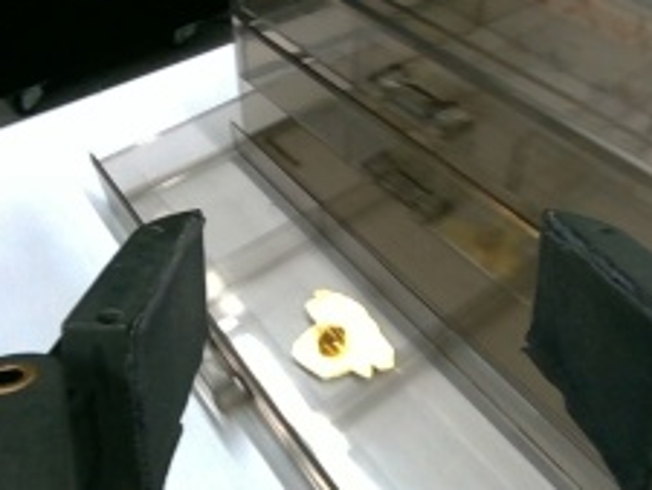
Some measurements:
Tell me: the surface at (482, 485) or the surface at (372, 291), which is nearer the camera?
surface at (482, 485)
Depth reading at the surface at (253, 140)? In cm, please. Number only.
29.5
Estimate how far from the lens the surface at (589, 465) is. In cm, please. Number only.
19.9
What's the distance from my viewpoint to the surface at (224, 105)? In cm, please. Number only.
28.5
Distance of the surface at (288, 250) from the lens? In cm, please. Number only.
26.3
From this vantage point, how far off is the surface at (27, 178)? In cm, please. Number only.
29.8
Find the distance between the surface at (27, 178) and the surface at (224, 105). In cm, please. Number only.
10.3
